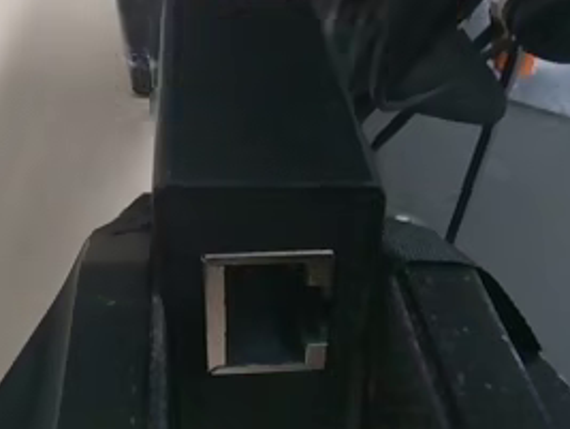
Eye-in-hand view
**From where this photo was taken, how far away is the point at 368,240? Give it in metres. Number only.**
0.077

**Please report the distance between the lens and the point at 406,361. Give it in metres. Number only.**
0.072

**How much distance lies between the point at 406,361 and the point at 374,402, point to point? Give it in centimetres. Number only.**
1.2

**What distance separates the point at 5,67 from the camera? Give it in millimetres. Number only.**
302

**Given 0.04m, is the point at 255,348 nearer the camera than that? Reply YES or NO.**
NO

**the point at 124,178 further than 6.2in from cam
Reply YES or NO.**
YES

